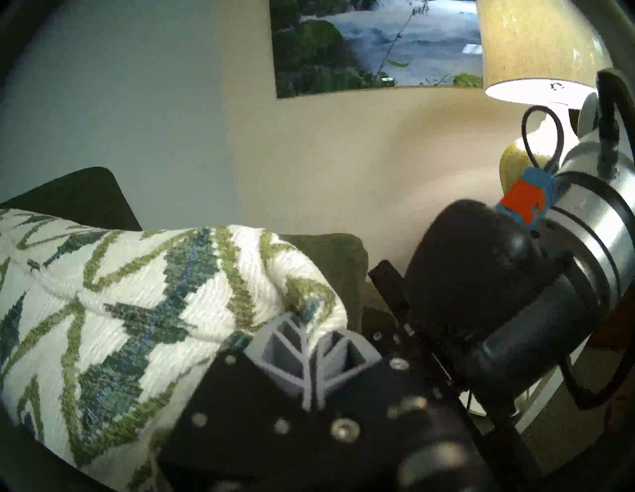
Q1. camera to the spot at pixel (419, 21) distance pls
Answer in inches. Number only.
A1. 33.3

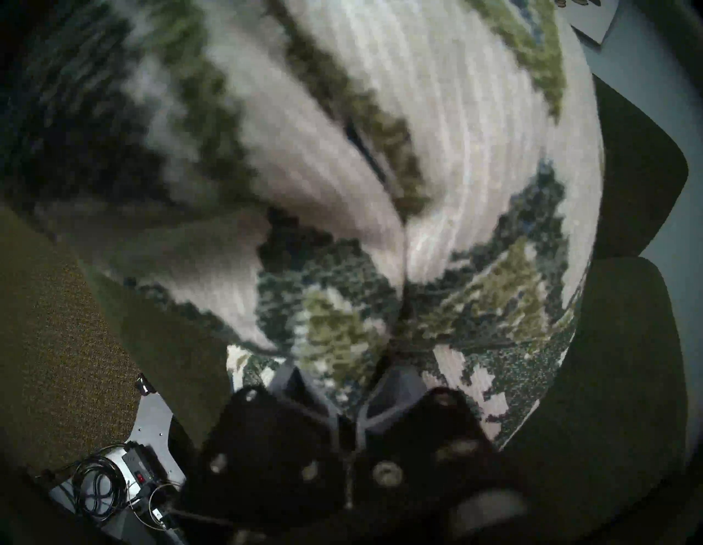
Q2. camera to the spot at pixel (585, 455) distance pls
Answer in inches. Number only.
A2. 6.9

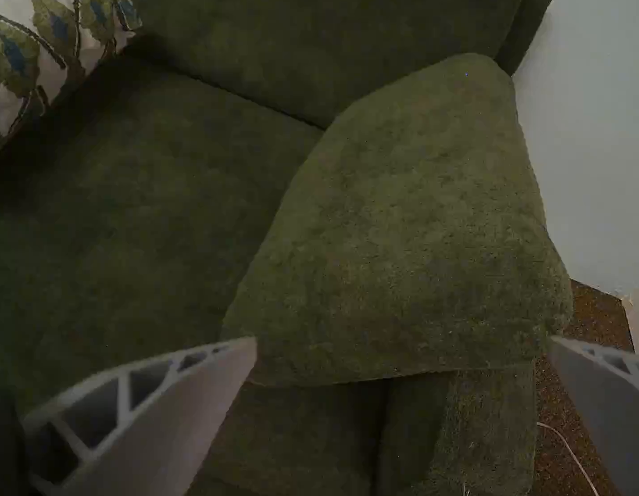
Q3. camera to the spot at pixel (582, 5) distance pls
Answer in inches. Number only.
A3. 33.9

